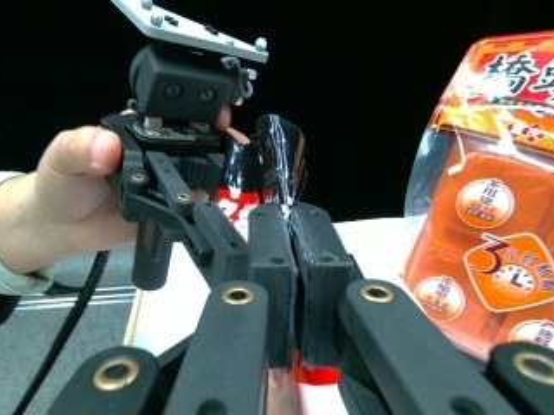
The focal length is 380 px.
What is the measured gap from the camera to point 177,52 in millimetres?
176

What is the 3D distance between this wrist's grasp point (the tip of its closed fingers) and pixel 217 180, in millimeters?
94

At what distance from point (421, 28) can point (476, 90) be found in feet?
3.02

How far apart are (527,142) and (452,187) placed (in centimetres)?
5.4

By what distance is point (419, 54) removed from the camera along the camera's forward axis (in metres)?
1.10

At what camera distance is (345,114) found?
44.62 inches

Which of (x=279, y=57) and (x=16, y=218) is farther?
(x=279, y=57)

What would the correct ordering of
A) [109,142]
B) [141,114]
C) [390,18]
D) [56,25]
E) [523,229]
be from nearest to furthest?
[109,142], [141,114], [523,229], [56,25], [390,18]

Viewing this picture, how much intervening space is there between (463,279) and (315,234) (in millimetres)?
239

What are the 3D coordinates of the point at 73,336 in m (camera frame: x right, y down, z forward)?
(-0.657, 0.417, 1.171)

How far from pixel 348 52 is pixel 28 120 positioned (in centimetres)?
91.3

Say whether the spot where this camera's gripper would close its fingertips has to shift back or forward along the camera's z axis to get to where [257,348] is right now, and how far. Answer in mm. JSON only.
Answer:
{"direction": "back", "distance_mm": 56}

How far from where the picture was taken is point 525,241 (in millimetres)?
267

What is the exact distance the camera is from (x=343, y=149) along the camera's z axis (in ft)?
3.90

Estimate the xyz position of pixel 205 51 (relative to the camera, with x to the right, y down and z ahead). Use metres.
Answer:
(-0.035, -0.077, 0.182)

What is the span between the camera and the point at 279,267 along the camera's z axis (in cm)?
7.8

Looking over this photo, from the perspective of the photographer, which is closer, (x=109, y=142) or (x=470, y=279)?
(x=109, y=142)

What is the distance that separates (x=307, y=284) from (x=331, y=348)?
0.02 m

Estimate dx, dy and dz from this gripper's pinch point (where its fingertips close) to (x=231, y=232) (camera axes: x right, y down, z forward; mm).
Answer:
(-18, 2, 20)

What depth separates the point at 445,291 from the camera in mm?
293

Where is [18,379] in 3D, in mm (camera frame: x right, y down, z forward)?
(-759, 506, 1050)

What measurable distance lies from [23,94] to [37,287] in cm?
92.5

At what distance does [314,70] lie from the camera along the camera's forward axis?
3.448ft

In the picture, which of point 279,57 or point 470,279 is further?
point 279,57

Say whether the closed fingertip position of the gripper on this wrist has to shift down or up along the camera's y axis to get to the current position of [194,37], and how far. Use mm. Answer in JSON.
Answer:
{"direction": "up", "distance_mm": 83}

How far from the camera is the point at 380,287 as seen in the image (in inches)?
2.89

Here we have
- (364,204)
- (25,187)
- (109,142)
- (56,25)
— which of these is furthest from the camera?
(364,204)
